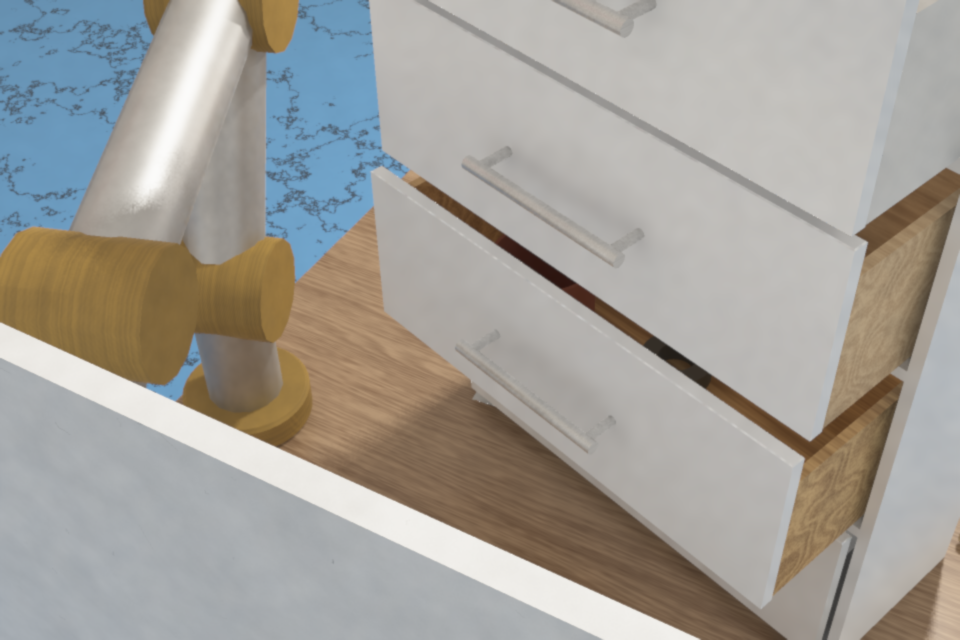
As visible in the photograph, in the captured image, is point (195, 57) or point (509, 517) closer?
point (195, 57)

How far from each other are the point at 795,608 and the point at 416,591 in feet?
1.798

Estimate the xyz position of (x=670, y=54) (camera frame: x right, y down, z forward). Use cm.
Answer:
(10.8, -15.0, 71.8)

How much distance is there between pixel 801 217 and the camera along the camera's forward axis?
2.342 feet

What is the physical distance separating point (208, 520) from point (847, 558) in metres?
0.551

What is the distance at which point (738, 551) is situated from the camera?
0.894 m

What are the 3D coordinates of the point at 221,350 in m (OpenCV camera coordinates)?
(-0.244, 0.029, 1.201)

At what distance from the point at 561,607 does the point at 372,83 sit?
282.6 cm

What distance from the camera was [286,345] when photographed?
1.378 metres

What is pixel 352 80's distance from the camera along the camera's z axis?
10.761 ft

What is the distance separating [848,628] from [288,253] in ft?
1.966

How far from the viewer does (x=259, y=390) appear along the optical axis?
1247 millimetres

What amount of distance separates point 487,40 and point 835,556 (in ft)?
1.552

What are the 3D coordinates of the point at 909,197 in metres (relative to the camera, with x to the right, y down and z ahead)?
(0.293, -0.084, 0.869)

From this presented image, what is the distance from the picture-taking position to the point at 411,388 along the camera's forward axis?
4.354 feet

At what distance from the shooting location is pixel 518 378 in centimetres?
101.6

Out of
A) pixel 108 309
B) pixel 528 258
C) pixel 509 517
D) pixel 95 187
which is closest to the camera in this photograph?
pixel 108 309

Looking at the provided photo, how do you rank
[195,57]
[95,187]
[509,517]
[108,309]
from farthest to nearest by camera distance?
[509,517], [195,57], [95,187], [108,309]

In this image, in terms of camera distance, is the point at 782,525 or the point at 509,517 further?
the point at 509,517

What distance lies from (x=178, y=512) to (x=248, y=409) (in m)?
0.578

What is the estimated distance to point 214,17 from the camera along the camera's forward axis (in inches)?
40.53

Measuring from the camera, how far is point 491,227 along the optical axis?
1175mm

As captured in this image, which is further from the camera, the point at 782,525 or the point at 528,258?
the point at 528,258
